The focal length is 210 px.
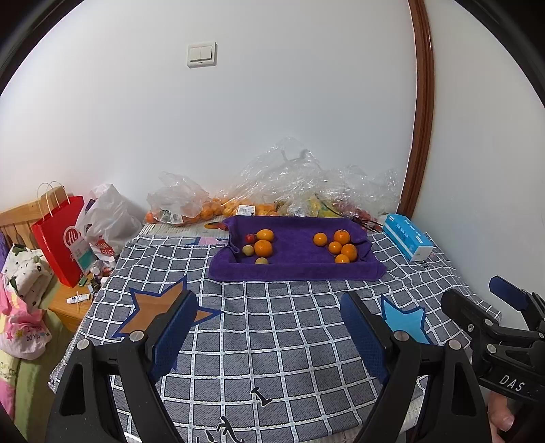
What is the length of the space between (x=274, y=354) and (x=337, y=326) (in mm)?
122

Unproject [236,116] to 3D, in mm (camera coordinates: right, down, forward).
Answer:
(-98, -364, 554)

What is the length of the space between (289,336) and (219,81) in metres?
0.67

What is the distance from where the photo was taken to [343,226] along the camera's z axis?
575 millimetres

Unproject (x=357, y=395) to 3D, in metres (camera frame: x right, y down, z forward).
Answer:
(0.126, 0.224, 0.213)

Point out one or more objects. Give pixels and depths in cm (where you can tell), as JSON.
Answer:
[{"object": "red paper carrier bag", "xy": [59, 234]}, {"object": "white light switch", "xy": [201, 54]}, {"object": "plain white wall", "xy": [272, 112], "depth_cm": 55.8}]

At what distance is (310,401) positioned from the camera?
212 millimetres

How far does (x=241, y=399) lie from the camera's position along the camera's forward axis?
0.696 feet

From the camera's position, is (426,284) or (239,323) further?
(426,284)

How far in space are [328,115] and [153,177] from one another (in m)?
0.61

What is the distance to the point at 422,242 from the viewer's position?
0.45 m

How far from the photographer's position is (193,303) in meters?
0.11

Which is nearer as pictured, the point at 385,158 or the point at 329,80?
the point at 329,80

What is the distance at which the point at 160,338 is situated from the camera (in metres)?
0.07

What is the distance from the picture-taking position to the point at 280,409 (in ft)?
0.67

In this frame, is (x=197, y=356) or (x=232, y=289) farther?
(x=232, y=289)

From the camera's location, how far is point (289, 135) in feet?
1.98

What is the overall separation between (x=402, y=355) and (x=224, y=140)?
660 mm
